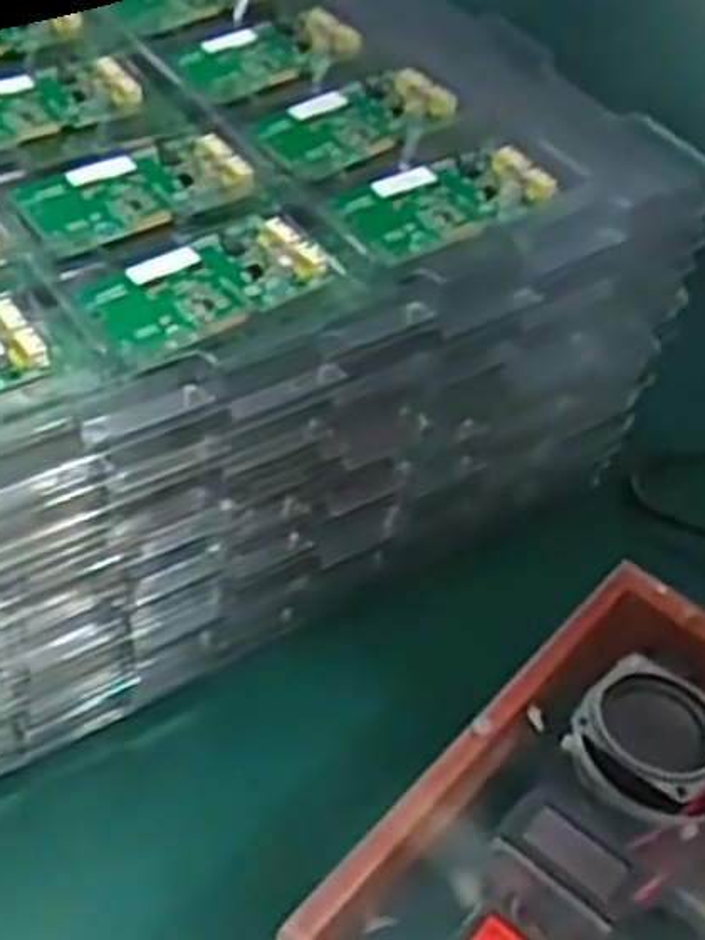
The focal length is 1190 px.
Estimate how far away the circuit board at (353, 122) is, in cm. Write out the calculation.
Endpoints: (273, 154), (442, 87)
True size ≈ 8.2 cm
Apparent size = √((442 − 273)² + (154 − 87)²) = 182 px
Distance from the camera = focal length × true size ÷ apparent size = 1190 × 8.2 ÷ 182 = 53.6 cm
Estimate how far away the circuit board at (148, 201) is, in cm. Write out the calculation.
Endpoints: (29, 226), (242, 158)
True size ≈ 9.3 cm
Apparent size = √((242 − 29)² + (226 − 158)²) = 224 px
Distance from the camera = focal length × true size ÷ apparent size = 1190 × 9.3 ÷ 224 = 49.4 cm
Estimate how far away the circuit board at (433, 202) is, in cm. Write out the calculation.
Endpoints: (350, 232), (543, 168)
True size ≈ 8.5 cm
Apparent size = √((543 − 350)² + (232 − 168)²) = 203 px
Distance from the camera = focal length × true size ÷ apparent size = 1190 × 8.5 ÷ 203 = 49.8 cm
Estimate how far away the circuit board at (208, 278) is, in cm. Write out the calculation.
Endpoints: (98, 328), (318, 242)
True size ≈ 9.0 cm
Apparent size = √((318 − 98)² + (328 − 242)²) = 236 px
Distance from the camera = focal length × true size ÷ apparent size = 1190 × 9.0 ÷ 236 = 45.4 cm
